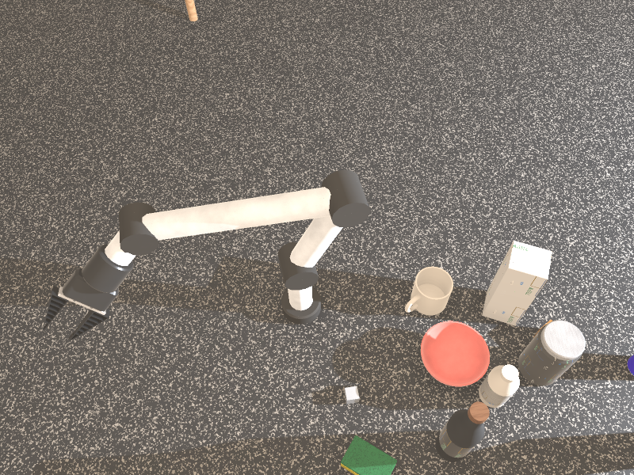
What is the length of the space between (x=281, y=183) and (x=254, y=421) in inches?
24.06

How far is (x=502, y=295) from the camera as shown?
1084 millimetres

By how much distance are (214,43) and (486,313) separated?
120.4 cm

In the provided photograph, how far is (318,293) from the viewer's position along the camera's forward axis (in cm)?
117.8

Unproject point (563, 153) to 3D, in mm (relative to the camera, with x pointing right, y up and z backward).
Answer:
(665, 228, -1437)

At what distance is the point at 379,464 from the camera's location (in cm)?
98.0

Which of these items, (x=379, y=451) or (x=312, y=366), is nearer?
(x=379, y=451)

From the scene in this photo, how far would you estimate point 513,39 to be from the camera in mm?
1711

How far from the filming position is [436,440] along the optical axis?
102.5 cm

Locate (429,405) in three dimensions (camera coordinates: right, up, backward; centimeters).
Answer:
(22.6, -33.7, -106.7)

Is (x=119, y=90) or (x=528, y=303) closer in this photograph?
(x=528, y=303)

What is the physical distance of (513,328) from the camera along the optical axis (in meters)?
1.156

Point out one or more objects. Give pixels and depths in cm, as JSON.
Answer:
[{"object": "cube", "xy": [351, 395], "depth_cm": 105.6}, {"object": "bottle", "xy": [499, 385], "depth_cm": 98.8}]

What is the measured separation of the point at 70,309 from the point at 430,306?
802mm

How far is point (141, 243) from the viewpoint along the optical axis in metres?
0.952

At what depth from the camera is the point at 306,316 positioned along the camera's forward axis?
1144mm

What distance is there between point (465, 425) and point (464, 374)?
235 millimetres

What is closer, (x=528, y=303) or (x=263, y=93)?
(x=528, y=303)
